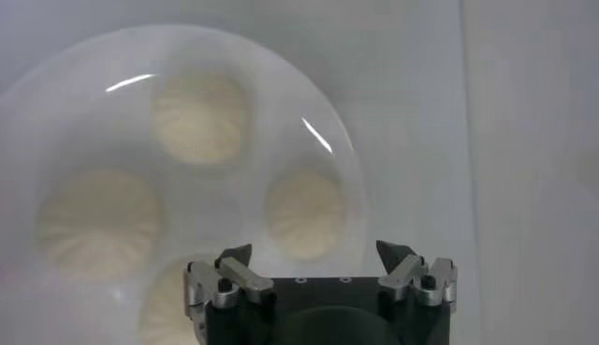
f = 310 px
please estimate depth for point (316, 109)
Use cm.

30.6

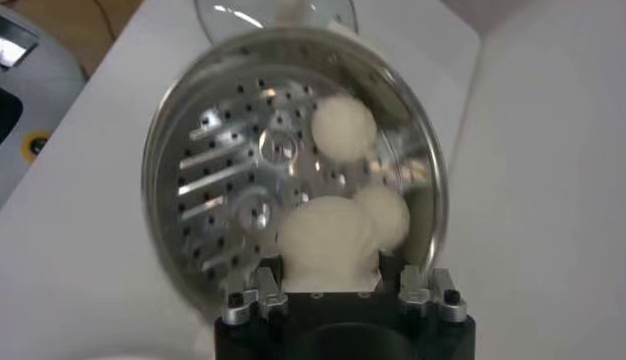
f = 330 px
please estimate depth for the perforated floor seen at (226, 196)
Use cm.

33.1

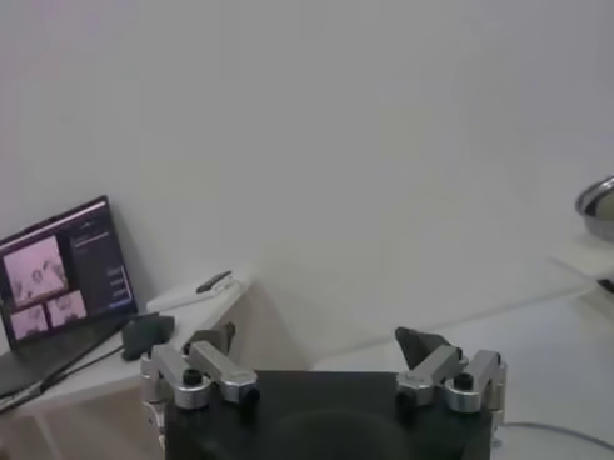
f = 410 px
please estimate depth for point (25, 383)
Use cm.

59.9

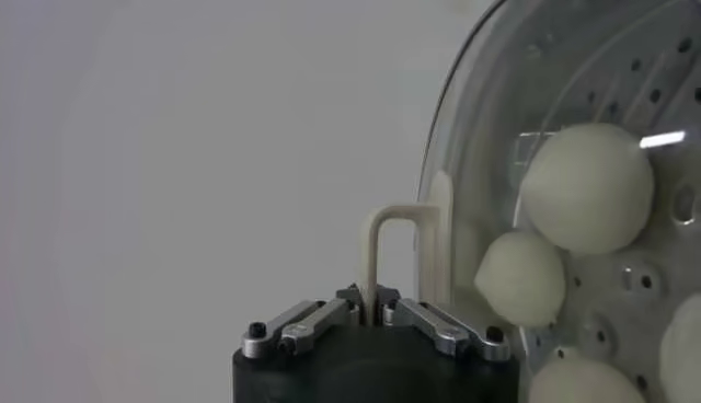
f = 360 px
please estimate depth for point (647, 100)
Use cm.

19.3

